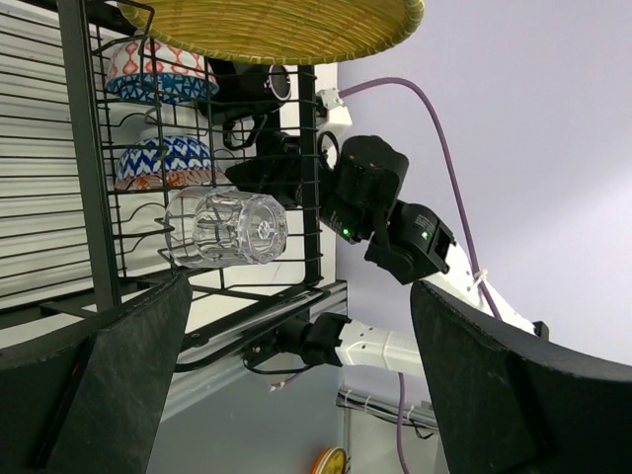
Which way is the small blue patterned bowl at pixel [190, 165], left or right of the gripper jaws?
left

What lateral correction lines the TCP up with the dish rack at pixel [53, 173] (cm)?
26.1 to the left

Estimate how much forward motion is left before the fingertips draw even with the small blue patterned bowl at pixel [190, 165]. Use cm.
22.8

